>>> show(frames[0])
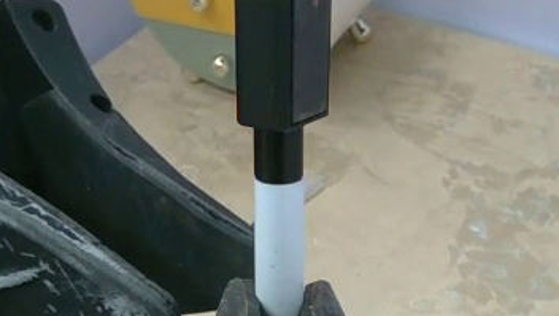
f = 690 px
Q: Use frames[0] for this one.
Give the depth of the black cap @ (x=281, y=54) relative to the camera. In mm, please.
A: 108
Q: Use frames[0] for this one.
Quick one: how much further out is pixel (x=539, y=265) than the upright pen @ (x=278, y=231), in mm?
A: 414
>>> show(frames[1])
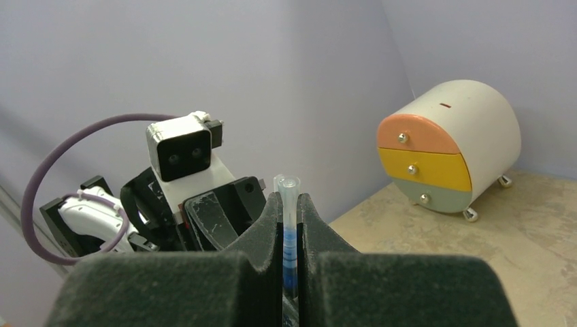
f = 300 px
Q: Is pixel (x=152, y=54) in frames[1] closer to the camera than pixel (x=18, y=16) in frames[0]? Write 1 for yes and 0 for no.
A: 0
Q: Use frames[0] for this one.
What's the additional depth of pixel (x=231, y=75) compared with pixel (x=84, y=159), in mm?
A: 529
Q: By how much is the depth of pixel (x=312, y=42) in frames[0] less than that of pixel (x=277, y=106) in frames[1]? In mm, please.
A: 673
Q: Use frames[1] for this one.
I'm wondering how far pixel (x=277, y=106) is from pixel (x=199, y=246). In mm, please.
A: 610
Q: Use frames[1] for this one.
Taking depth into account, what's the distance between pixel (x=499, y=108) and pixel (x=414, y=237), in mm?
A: 307
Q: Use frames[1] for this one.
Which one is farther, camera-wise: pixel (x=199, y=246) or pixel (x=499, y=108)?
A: pixel (x=499, y=108)
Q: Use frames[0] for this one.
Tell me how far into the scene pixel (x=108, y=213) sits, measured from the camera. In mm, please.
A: 186
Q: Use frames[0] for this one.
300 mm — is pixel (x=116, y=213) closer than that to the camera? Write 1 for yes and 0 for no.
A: 1
